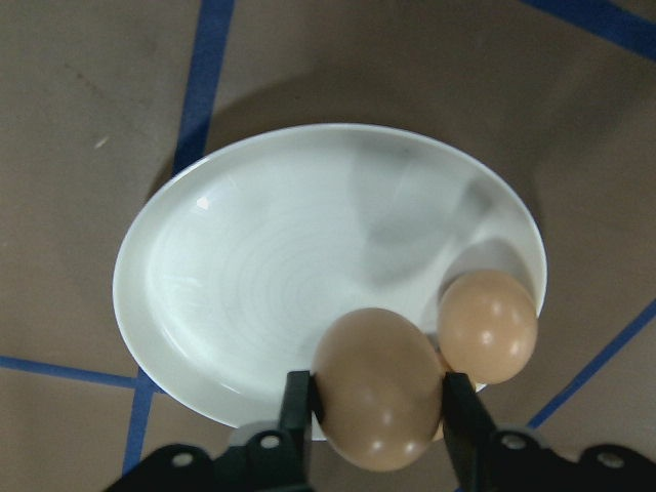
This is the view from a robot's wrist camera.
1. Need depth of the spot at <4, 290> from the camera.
In this image, the depth of the spot at <4, 290> is roughly 21 centimetres.
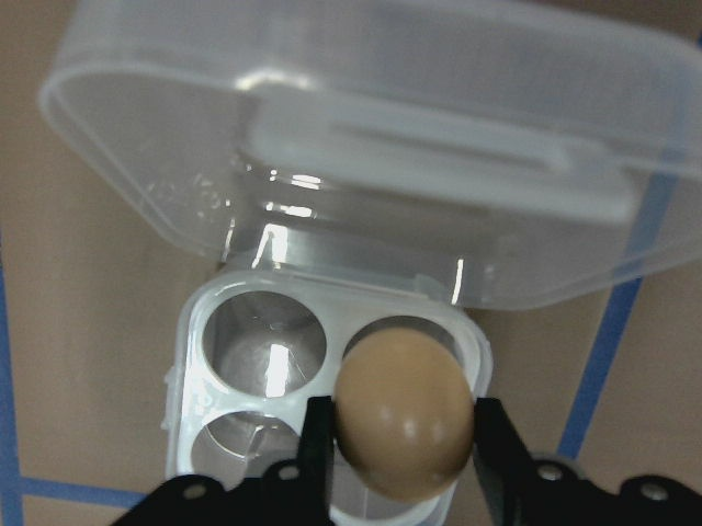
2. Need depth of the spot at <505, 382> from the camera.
In this image, the depth of the spot at <505, 382> is roughly 21 centimetres.
